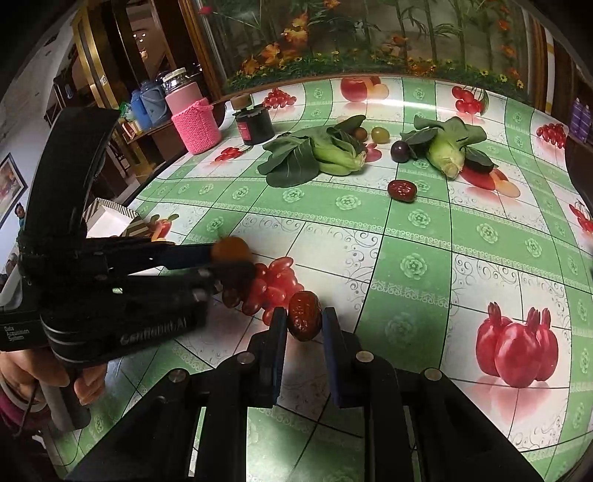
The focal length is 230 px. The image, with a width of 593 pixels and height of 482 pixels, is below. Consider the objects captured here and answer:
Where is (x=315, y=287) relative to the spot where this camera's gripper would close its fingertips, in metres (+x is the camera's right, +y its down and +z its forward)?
(0.008, -0.014, 0.028)

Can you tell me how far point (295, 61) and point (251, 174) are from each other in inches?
41.44

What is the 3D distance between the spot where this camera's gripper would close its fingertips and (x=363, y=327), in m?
0.037

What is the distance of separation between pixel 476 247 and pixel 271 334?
16.9cm

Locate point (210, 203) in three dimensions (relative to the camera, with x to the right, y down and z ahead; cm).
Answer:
(-11.3, -6.3, 25.7)

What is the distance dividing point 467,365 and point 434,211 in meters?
0.134

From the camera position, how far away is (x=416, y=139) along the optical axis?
20.8 cm

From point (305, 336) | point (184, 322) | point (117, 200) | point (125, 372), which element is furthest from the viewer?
point (117, 200)

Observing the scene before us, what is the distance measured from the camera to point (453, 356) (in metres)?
0.106

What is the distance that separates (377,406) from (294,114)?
47.8 cm

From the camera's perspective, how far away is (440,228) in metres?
0.166

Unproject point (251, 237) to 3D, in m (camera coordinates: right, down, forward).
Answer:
(-0.047, -0.016, 0.203)

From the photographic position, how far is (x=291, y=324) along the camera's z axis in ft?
0.381

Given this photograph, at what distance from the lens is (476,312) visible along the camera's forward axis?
11.8 centimetres

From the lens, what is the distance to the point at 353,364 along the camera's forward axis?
0.246 ft

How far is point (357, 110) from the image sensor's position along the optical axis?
0.343m

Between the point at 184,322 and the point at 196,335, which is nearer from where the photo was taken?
the point at 184,322

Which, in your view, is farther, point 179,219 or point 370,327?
point 179,219

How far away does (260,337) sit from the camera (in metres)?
0.097

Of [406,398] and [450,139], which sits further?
[450,139]

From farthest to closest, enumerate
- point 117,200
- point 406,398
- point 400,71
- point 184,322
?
point 117,200 > point 400,71 > point 184,322 > point 406,398

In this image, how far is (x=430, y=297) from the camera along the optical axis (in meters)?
0.134

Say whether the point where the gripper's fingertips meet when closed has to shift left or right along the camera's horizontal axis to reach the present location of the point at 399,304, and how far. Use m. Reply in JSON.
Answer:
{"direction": "right", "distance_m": 0.062}

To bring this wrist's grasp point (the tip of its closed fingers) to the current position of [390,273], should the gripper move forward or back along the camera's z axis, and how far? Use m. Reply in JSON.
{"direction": "forward", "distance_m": 0.022}

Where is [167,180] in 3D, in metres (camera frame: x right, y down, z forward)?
(-0.252, -0.140, 0.354)

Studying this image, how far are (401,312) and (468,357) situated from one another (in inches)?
2.21

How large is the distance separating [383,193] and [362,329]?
0.136 meters
